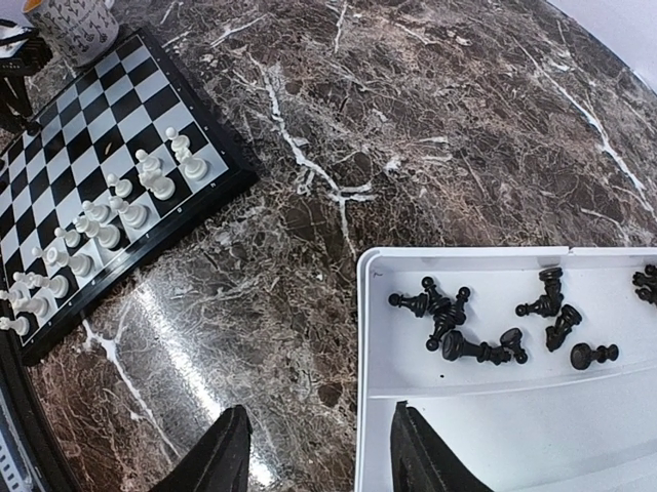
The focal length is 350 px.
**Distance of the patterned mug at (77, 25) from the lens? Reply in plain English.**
The distance from the camera to the patterned mug at (77, 25) is 0.290 m.

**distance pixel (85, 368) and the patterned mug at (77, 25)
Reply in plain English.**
distance from pixel (85, 368) to the patterned mug at (77, 25) is roughly 0.378 m

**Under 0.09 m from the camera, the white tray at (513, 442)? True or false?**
False.

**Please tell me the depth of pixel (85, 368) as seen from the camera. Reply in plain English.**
In camera coordinates, pixel (85, 368) has a depth of 0.239 m.

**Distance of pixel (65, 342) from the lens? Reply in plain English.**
Pixel (65, 342) appears at a camera distance of 0.248 m.

